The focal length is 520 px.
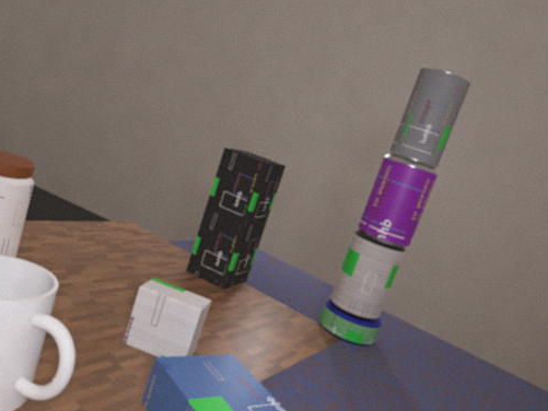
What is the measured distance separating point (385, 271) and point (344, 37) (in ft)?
7.780

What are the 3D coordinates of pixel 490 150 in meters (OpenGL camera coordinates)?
(1.071, 0.272, -2.575)

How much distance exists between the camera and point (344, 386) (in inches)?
22.32

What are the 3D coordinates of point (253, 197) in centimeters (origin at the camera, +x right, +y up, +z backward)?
(-2.9, 1.1, -71.8)

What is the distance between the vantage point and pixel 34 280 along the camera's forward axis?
0.394 metres

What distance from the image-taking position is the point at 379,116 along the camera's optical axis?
109.08 inches

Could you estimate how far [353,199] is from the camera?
2832 millimetres

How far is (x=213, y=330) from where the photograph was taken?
596 millimetres

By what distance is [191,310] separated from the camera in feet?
1.589

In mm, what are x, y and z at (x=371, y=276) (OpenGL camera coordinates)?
(130, -94, -686)

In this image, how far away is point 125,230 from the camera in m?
0.862

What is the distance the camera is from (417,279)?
2.719 metres

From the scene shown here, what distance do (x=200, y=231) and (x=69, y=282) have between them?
21.0 cm

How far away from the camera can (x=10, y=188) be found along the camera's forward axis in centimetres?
52.4

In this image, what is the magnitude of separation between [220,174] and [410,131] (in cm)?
26.5

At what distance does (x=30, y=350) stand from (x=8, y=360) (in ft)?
0.052
